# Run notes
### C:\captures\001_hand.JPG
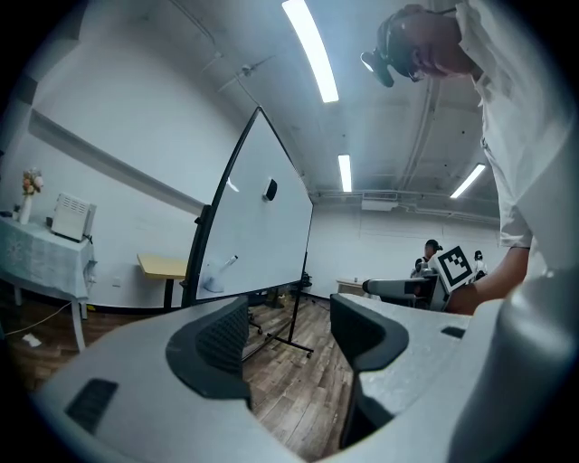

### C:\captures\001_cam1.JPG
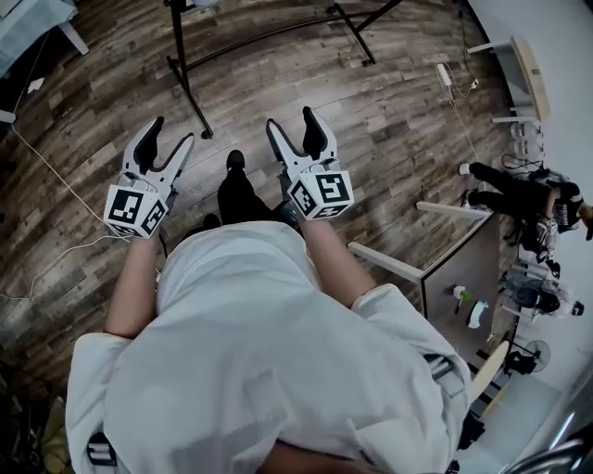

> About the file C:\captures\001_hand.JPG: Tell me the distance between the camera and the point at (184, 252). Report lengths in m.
approximately 1.47 m
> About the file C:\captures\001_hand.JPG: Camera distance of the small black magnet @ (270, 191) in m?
approximately 0.69 m
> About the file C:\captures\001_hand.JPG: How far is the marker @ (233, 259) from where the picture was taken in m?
approximately 0.44 m
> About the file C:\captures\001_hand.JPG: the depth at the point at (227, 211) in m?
approximately 0.49 m
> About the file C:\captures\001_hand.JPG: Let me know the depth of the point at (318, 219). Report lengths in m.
approximately 4.61 m
